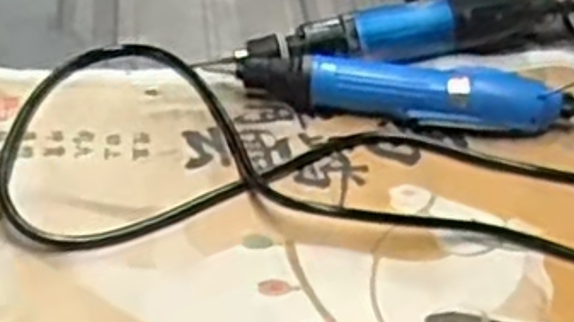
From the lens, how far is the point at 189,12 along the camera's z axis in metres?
0.79

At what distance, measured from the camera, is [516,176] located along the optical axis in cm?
62.1

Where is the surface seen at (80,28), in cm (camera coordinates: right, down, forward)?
(-14.9, -9.7, 75.8)

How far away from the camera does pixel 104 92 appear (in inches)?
26.79

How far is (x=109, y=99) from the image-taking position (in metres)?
0.67

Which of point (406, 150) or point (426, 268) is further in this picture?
point (406, 150)

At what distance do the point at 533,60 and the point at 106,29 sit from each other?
1.038 ft

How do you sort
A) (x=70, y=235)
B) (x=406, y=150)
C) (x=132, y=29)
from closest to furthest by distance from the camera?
(x=70, y=235)
(x=406, y=150)
(x=132, y=29)

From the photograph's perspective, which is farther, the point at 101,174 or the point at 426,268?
the point at 101,174

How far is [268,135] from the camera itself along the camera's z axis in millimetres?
648

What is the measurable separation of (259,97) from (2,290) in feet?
0.72

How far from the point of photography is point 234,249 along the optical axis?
561mm

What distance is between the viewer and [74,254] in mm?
564

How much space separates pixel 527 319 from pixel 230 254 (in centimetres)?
16.6

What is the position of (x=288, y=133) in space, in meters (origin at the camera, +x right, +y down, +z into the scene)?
(0.002, -0.018, 0.652)

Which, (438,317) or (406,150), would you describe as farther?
(406,150)

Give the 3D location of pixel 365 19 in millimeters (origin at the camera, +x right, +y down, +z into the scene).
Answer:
(55, -99, 698)

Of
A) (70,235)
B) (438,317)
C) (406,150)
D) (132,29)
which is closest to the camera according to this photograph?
(438,317)

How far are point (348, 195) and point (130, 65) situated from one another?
0.663 ft

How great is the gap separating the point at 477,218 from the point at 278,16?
27.2cm

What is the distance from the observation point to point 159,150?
635 millimetres

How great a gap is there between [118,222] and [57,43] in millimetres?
205

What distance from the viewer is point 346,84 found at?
65.8cm
